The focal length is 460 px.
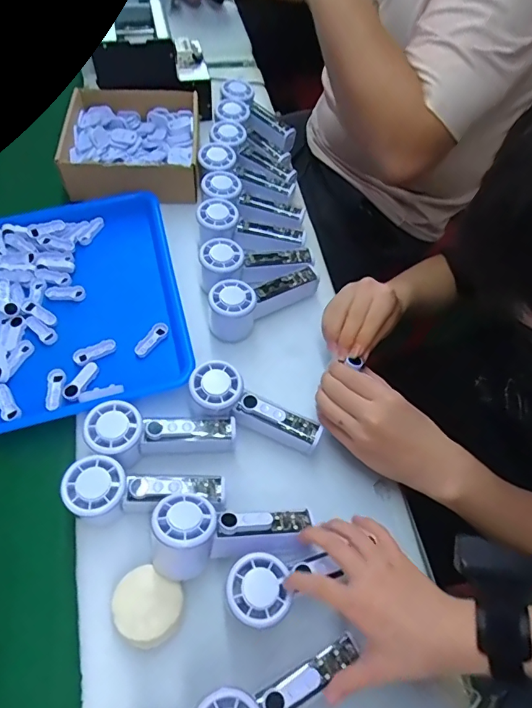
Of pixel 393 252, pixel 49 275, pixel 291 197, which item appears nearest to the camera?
pixel 49 275

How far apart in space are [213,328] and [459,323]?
34.5cm

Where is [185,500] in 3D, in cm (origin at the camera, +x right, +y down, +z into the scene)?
(-7.5, 13.7, 43.4)

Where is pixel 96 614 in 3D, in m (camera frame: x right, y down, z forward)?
(-0.156, 0.240, 0.428)

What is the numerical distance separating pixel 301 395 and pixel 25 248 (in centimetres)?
43.0

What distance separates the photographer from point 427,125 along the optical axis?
1.863 feet

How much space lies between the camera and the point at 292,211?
2.220 ft

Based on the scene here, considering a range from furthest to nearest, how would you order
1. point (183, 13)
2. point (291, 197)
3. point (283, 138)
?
point (183, 13) → point (283, 138) → point (291, 197)

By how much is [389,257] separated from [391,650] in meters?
0.66

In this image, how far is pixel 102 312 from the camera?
0.60 meters

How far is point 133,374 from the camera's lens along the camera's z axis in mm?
557

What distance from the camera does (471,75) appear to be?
1.809 ft

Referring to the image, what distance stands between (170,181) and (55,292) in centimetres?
23.3

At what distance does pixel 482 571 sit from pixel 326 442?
0.661 ft

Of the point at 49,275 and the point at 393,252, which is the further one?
the point at 393,252

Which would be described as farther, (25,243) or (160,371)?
(25,243)

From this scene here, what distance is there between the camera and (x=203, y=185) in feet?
2.18

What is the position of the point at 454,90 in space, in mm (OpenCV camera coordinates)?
(231, -324, 570)

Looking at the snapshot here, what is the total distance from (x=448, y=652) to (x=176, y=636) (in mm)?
236

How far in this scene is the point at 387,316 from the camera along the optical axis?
0.54 metres

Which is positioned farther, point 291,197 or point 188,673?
point 291,197

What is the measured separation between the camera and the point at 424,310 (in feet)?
2.19

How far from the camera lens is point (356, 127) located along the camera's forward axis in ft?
2.06
